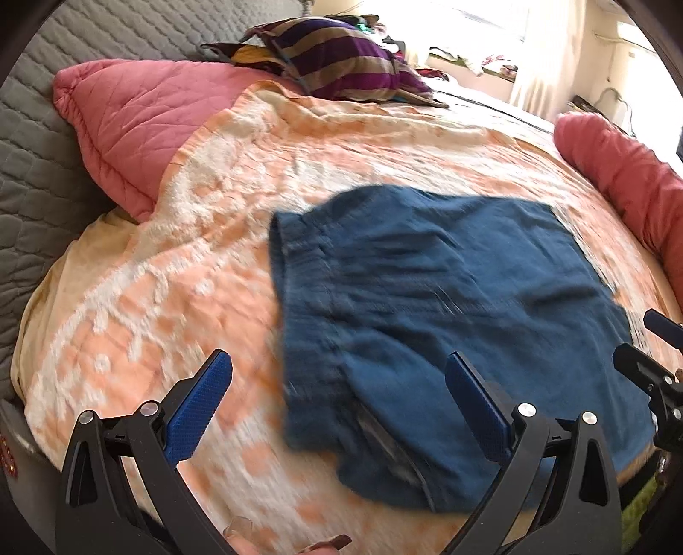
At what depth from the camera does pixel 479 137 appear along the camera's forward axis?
0.479 m

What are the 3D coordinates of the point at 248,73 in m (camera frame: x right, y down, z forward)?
(-0.193, -0.443, 0.404)

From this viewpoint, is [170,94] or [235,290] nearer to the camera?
[235,290]

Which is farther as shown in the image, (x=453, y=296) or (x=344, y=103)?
(x=344, y=103)

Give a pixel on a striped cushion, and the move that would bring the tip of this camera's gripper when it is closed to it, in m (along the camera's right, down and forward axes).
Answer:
(337, 59), offset (-0.004, -0.538, 0.309)

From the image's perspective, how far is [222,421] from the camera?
0.133 metres

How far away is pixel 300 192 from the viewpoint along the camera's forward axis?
1.001 ft

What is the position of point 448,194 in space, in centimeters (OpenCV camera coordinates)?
(15.7, -12.3, 33.8)

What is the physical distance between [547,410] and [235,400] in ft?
0.771

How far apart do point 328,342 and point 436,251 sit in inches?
5.27

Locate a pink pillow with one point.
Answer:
(136, 136)

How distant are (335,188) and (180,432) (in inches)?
12.25

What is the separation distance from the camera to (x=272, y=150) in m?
0.375

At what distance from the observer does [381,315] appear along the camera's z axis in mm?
181

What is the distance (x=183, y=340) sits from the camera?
169 millimetres

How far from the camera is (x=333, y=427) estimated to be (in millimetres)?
130

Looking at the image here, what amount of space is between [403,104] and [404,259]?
0.665 meters

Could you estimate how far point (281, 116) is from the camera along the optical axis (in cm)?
39.4

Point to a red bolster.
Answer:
(628, 179)

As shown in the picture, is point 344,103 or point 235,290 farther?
point 344,103

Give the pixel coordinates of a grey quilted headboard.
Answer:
(38, 162)
